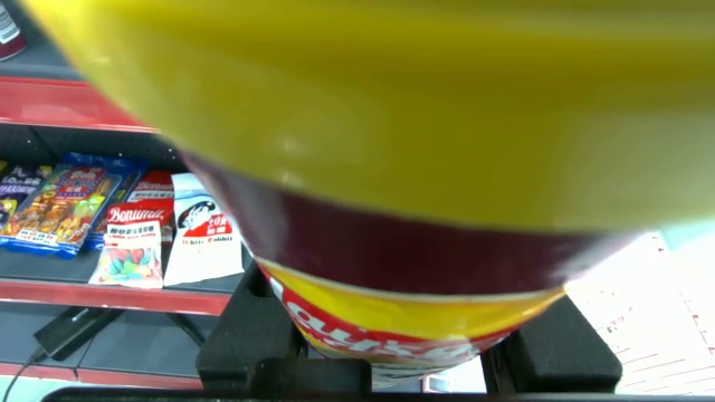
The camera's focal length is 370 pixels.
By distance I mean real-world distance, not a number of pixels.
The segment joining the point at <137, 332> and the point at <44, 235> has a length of 16.8 in.
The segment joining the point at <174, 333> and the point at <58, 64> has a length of 33.0 in.
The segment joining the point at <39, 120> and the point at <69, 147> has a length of 22.6 in.
